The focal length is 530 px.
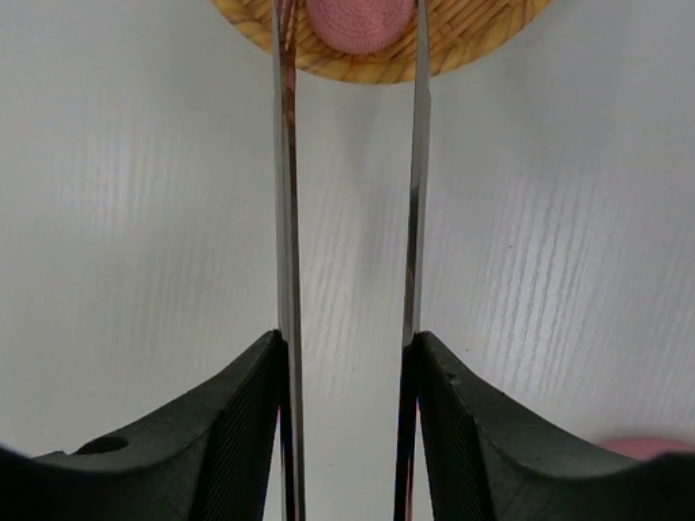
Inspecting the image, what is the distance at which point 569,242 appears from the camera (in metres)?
0.241

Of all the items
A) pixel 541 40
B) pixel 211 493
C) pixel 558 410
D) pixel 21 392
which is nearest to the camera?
pixel 211 493

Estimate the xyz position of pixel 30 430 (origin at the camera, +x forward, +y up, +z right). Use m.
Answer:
(0.293, -0.093, -0.174)

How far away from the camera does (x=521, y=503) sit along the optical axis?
0.168 feet

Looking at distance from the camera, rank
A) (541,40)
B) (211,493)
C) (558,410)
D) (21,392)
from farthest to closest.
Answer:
(21,392) → (558,410) → (541,40) → (211,493)

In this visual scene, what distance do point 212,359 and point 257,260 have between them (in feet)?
0.190

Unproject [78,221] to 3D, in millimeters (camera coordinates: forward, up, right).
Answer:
(266, 20, -134)

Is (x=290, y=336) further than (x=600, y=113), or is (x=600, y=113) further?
(x=290, y=336)

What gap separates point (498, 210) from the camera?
242mm

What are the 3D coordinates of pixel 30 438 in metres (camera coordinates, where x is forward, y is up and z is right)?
(0.294, -0.098, -0.174)

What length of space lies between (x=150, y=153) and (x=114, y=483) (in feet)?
0.768

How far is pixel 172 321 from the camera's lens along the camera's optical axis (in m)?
0.271

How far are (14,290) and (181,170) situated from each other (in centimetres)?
11.3

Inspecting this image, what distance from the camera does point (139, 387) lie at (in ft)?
0.918

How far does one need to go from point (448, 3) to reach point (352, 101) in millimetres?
56

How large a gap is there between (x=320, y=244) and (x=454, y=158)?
74 millimetres

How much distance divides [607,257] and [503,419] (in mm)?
183

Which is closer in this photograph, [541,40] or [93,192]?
[541,40]

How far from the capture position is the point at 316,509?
28.1cm

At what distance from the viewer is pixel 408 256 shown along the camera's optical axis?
0.822 ft

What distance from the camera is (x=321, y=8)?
215 mm

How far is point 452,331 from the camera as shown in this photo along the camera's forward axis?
255 millimetres
